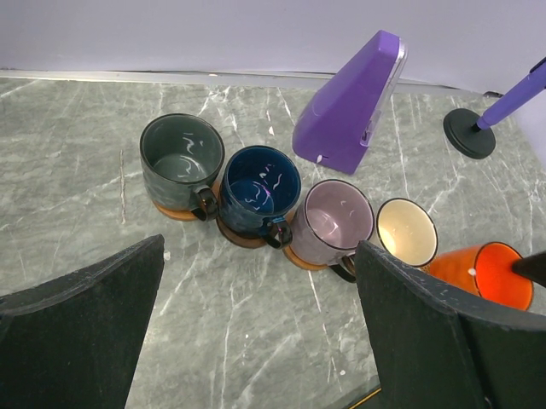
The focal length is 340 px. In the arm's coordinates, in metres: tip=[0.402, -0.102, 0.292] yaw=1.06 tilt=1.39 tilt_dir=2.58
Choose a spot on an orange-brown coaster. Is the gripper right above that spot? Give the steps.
Orange-brown coaster: at (179, 215)
Going straight down, the gripper lands at: (197, 330)
Offset right in the picture ≈ -0.040 m
Offset up in the picture ≈ 0.135 m
Picture right, in the arm's axes = (cos(yaw), sin(yaw)) = (cos(1.06), sin(1.06)) = (0.489, 0.872)
Picture up, in the arm's axes = (-sin(yaw), cos(yaw)) = (-0.872, 0.489)
Move = offset right × picture right + offset up × picture up = -0.040 × (0.489, 0.872) + 0.135 × (-0.872, 0.489) = (-0.137, 0.031) m
New position = tip + move = (0.402, -0.102) + (-0.137, 0.031) = (0.265, -0.071) m
Distance to move = √((-0.137)² + 0.031²) = 0.140 m
Lined up (within 0.02 m)? 0.140 ≥ 0.02, so no
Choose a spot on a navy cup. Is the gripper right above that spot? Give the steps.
Navy cup: at (260, 187)
Going straight down, the gripper lands at: (197, 330)
Offset right in the picture ≈ 0.058 m
Offset up in the picture ≈ 0.177 m
Picture right, in the arm's axes = (cos(yaw), sin(yaw)) = (cos(1.06), sin(1.06)) = (0.489, 0.872)
Picture up, in the arm's axes = (-sin(yaw), cos(yaw)) = (-0.872, 0.489)
Move = offset right × picture right + offset up × picture up = 0.058 × (0.489, 0.872) + 0.177 × (-0.872, 0.489) = (-0.126, 0.137) m
New position = tip + move = (0.402, -0.102) + (-0.126, 0.137) = (0.276, 0.035) m
Distance to move = √((-0.126)² + 0.137²) = 0.186 m
Lined up (within 0.02 m)? 0.186 ≥ 0.02, so no
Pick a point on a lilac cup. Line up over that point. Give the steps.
Lilac cup: at (333, 221)
Going straight down, the gripper lands at: (197, 330)
Offset right in the picture ≈ 0.161 m
Offset up in the picture ≈ 0.145 m
Picture right, in the arm's axes = (cos(yaw), sin(yaw)) = (cos(1.06), sin(1.06)) = (0.489, 0.872)
Picture up, in the arm's axes = (-sin(yaw), cos(yaw)) = (-0.872, 0.489)
Move = offset right × picture right + offset up × picture up = 0.161 × (0.489, 0.872) + 0.145 × (-0.872, 0.489) = (-0.048, 0.211) m
New position = tip + move = (0.402, -0.102) + (-0.048, 0.211) = (0.354, 0.109) m
Distance to move = √((-0.048)² + 0.211²) = 0.216 m
Lined up before the move (within 0.02 m)? 0.216 ≥ 0.02, so no
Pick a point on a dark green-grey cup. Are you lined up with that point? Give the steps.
Dark green-grey cup: at (182, 152)
Going straight down, the gripper lands at: (197, 330)
Offset right in the picture ≈ -0.047 m
Offset up in the picture ≈ 0.205 m
Picture right, in the arm's axes = (cos(yaw), sin(yaw)) = (cos(1.06), sin(1.06)) = (0.489, 0.872)
Picture up, in the arm's axes = (-sin(yaw), cos(yaw)) = (-0.872, 0.489)
Move = offset right × picture right + offset up × picture up = -0.047 × (0.489, 0.872) + 0.205 × (-0.872, 0.489) = (-0.202, 0.059) m
New position = tip + move = (0.402, -0.102) + (-0.202, 0.059) = (0.200, -0.043) m
Distance to move = √((-0.202)² + 0.059²) = 0.210 m
Lined up (within 0.02 m)? 0.210 ≥ 0.02, so no
